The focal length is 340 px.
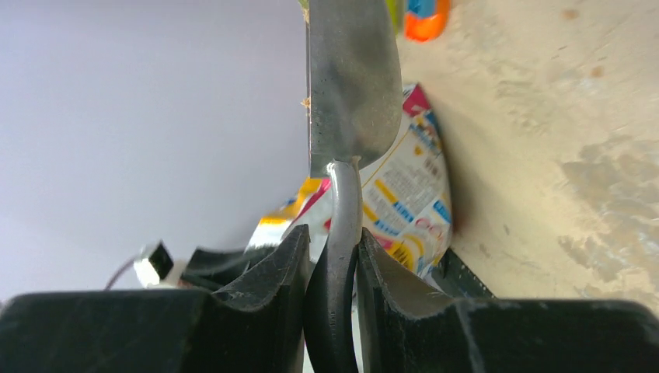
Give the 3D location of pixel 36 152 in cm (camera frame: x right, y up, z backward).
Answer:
(-57.2, 7.4, -63.6)

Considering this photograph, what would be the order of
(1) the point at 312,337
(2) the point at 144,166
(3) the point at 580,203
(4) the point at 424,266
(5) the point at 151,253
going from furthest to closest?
1. (2) the point at 144,166
2. (4) the point at 424,266
3. (5) the point at 151,253
4. (3) the point at 580,203
5. (1) the point at 312,337

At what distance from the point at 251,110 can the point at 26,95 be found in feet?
1.279

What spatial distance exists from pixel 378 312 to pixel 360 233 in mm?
51

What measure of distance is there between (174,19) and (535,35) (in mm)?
583

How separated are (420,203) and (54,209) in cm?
75.2

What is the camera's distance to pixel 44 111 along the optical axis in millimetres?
606

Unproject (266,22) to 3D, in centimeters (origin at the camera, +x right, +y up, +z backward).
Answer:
(-13.4, 32.9, -65.3)

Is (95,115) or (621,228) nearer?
(621,228)

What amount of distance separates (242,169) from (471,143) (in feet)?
1.781

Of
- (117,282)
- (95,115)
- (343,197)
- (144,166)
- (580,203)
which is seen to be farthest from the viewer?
(117,282)

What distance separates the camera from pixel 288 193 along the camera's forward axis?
88.8 cm

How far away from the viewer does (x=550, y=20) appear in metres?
0.275

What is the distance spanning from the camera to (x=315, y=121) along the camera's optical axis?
0.123 metres

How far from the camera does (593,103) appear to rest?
26.5 cm

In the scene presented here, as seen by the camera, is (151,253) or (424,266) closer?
(151,253)

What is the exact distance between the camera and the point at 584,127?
280mm

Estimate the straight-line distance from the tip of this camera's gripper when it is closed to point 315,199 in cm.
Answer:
28.9

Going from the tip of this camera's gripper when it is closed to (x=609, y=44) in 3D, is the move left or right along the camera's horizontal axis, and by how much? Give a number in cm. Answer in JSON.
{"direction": "right", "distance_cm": 19.9}

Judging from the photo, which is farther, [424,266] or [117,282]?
[117,282]

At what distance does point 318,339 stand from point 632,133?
0.279m

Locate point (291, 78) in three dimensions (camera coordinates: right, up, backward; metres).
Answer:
(-0.095, 0.243, -0.730)

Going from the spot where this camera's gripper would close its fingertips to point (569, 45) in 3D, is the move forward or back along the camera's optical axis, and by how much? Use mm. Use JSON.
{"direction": "forward", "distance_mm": 119}

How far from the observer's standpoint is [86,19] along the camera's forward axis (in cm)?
55.8

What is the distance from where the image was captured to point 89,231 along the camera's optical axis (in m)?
0.756

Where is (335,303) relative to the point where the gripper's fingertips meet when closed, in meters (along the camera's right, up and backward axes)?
(0.002, -0.011, 0.037)

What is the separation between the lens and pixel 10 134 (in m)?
0.607
